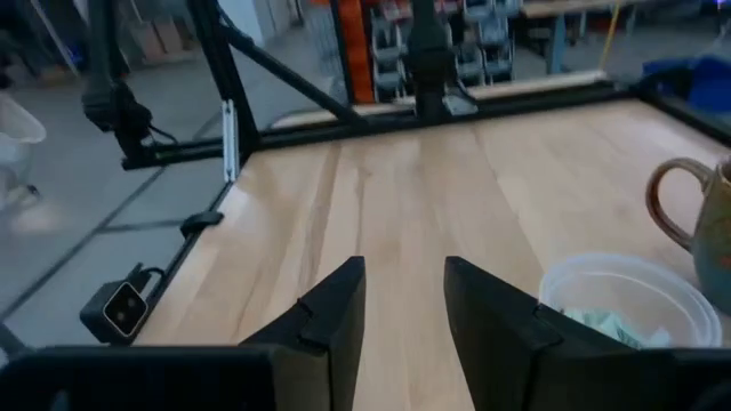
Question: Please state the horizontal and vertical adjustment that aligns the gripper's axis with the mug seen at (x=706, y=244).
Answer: Right: 9.5 inches, then down: 2.6 inches

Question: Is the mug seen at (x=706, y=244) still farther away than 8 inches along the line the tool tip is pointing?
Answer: No

